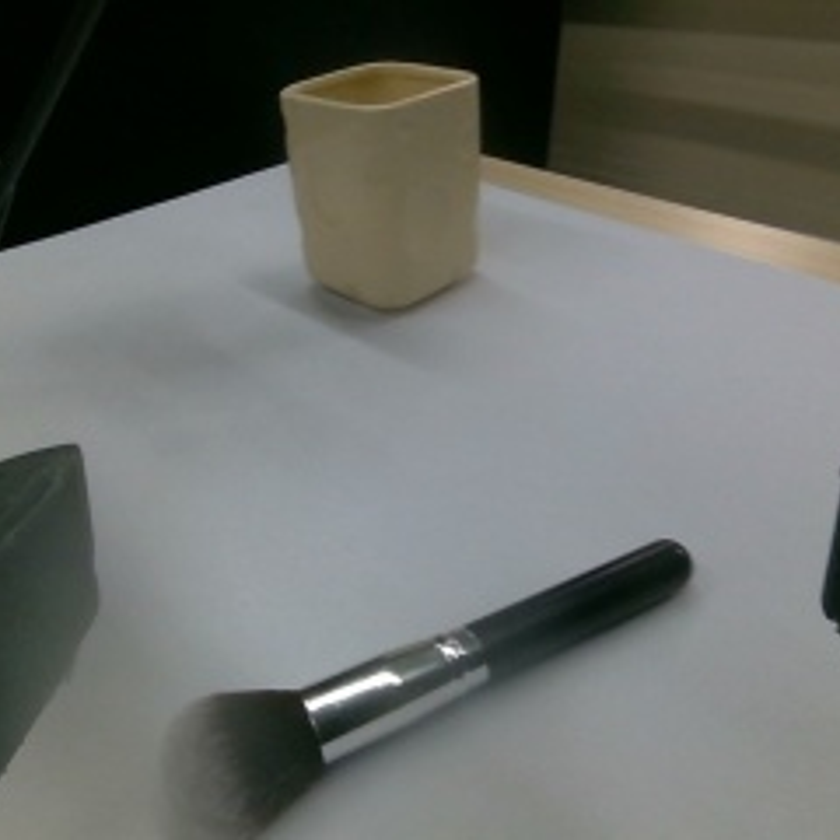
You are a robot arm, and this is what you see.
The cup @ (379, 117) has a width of 9.5 cm.
